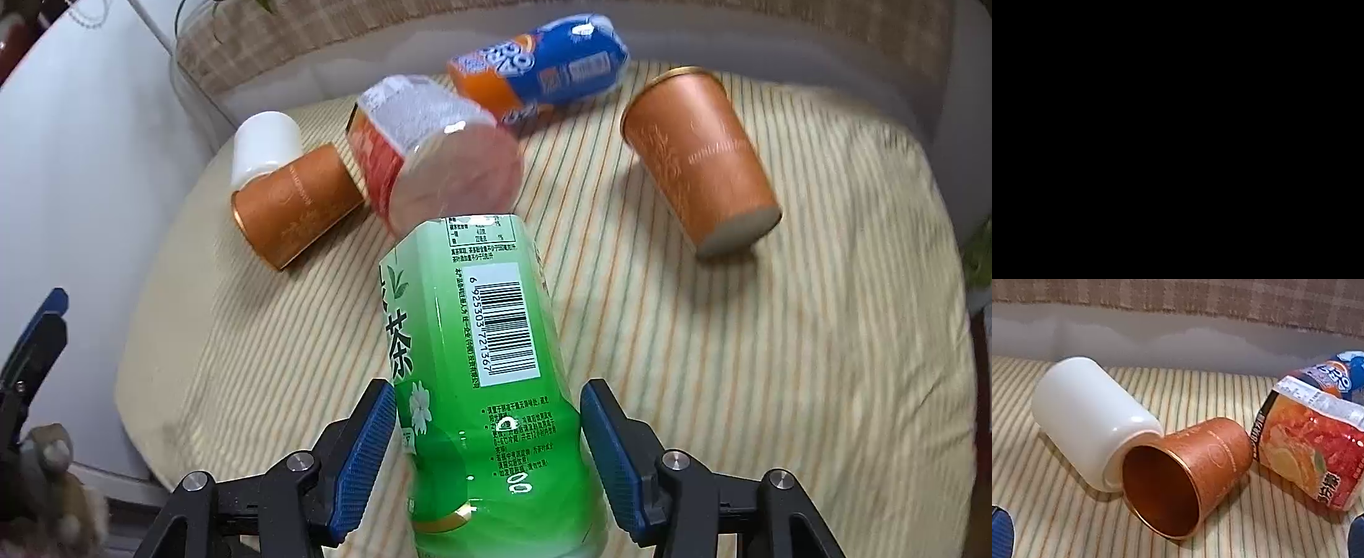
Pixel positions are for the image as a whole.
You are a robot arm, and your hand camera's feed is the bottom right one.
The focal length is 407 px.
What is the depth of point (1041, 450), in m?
0.33
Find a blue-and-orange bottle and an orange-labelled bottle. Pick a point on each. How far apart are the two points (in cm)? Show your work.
Blue-and-orange bottle: pixel (1356, 375), depth ≈ 38.1 cm
Orange-labelled bottle: pixel (1320, 443), depth ≈ 27.7 cm
Difference across the image ≈ 9.6 cm
Depth difference = 38.1 − 27.7 = 10.4 cm
Straight-line distance = √(difference across the image² + depth difference²) = √(9.6² + 10.4²) = 14.2 cm
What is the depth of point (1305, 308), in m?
0.43
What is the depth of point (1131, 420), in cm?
27.9
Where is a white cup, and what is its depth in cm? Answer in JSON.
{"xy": [1089, 420], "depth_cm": 28.0}
